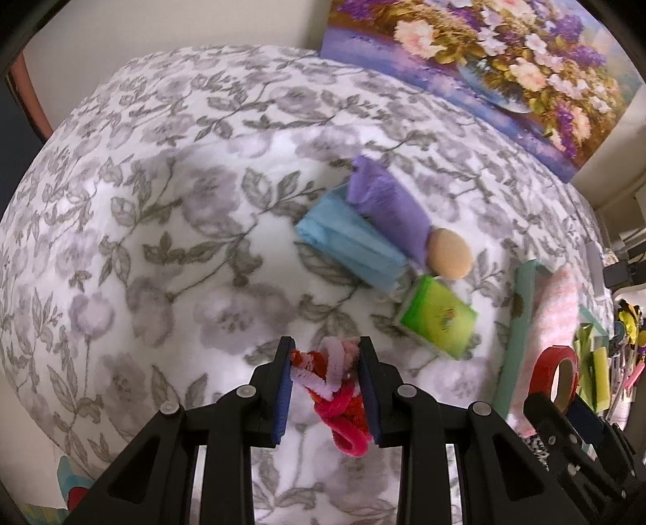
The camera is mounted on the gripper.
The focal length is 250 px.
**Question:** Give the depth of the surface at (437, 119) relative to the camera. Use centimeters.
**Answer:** Estimated at 31.5 cm.

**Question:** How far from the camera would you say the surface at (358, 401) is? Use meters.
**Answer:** 0.101 m.

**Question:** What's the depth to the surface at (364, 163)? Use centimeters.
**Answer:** Maybe 19.8 cm.

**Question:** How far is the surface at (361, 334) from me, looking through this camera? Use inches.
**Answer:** Approximately 7.5 in.

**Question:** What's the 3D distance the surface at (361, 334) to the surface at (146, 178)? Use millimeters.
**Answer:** It comes to 264 mm.

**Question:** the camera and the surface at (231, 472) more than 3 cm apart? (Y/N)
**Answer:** Y

